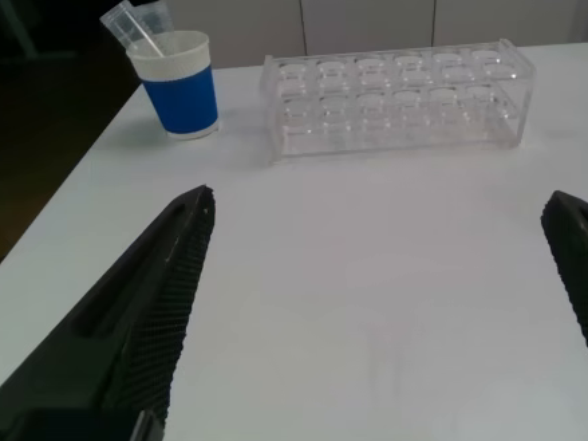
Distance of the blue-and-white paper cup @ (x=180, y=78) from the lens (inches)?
About 16.6 inches.

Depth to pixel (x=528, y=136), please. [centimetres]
Depth: 40.0 centimetres.

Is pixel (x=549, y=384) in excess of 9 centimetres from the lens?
yep

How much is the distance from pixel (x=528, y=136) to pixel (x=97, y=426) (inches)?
Around 17.3 inches.

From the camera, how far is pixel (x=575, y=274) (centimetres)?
Pixel (x=575, y=274) sits about 9.5 centimetres away.

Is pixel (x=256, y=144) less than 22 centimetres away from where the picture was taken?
nope

